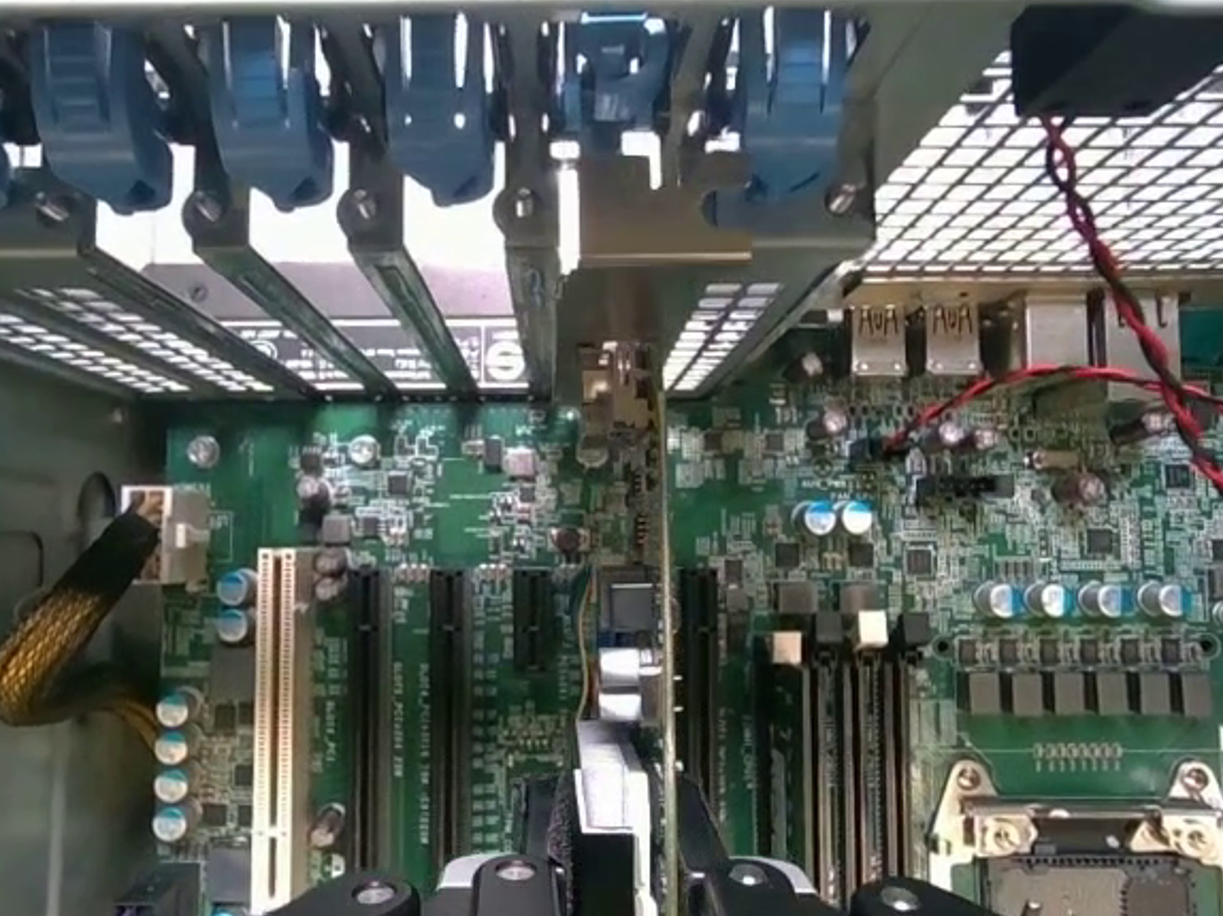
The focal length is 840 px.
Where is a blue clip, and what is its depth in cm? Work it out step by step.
Pixel: (101, 116)
Edge pixels: (37, 129), (160, 106)
Size in pixels = √((160 − 37)² + (129 − 106)²) = 125 px
Physical size ≈ 1.4 cm
Depth = focal length × physical size ÷ size in pixels = 840 × 1.4 ÷ 125 = 9.4 cm
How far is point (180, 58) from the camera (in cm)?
9.8
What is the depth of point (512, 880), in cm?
10.6
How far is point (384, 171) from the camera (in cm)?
10.8
